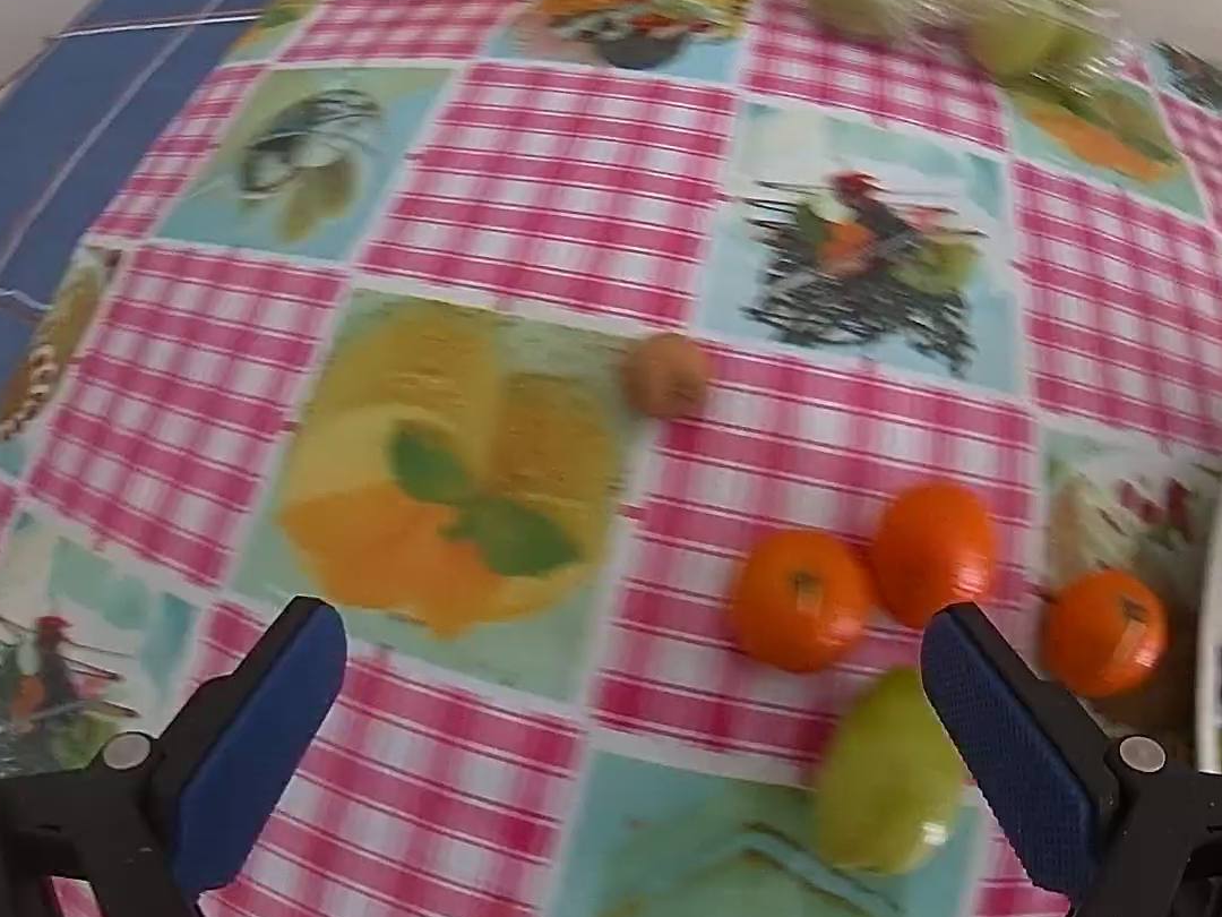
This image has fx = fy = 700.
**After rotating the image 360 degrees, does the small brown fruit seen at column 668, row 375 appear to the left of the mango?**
yes

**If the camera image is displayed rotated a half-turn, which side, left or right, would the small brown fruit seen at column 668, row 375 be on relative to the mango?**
right

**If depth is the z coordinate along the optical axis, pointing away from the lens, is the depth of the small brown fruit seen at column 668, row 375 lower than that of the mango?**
no

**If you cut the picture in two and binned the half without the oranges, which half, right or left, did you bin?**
left

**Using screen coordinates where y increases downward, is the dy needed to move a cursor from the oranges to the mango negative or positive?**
positive

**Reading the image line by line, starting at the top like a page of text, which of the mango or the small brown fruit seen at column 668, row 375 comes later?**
the mango

